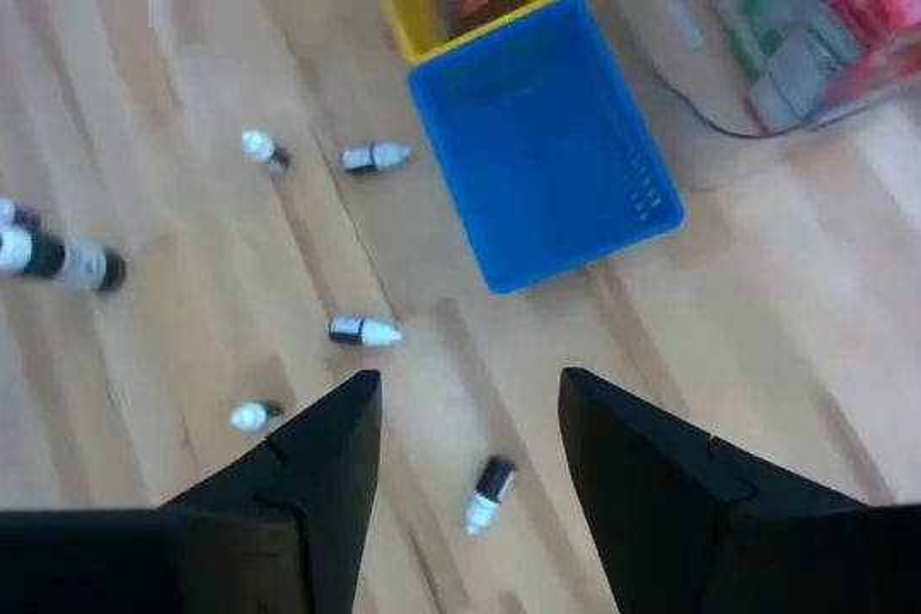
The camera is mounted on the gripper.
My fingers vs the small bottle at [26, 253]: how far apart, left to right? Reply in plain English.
The arm's lateral step to align the jaws with the small bottle at [26, 253] is 27.0 cm to the left.
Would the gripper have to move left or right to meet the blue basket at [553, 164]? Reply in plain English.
Relative to the gripper, the blue basket is on the right.
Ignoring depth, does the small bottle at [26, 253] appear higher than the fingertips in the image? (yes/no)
Yes.
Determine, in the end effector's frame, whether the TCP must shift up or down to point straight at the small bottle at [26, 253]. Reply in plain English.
To aim directly at the small bottle at [26, 253], the end effector must shift, in its own frame, down.
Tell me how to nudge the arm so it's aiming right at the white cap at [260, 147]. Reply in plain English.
Pointing the fingers straight at the white cap at [260, 147] calls for a shift of 12.9 cm to the left and 2.4 cm up.
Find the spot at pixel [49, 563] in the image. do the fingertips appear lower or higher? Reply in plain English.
In the image, the fingertips appear higher than the spot at pixel [49, 563].
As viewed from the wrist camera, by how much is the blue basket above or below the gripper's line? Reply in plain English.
On the wrist cam picture, the blue basket is away from where the fingers aim, vertically, by 1.4 cm up.
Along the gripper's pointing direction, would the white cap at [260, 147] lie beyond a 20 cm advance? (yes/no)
yes
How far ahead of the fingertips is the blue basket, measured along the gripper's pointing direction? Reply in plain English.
Only counting the approach direction, the blue basket is forward of the fingertip plane by 28.3 cm.
